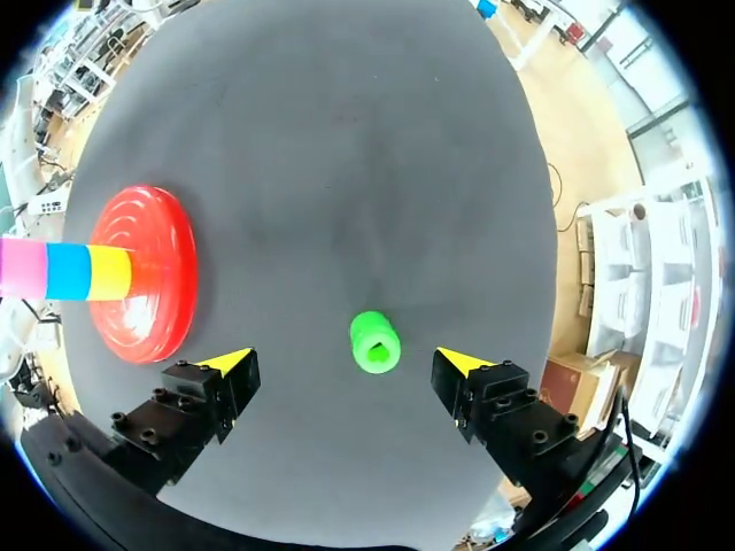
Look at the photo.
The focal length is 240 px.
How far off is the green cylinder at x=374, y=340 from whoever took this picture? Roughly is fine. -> Roughly 118 mm.
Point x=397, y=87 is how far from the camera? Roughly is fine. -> Roughly 172 mm.
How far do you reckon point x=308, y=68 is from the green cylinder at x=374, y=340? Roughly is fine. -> Roughly 244 mm.
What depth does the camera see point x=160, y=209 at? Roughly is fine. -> Roughly 151 mm.
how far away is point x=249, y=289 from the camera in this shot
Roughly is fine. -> Roughly 170 mm.
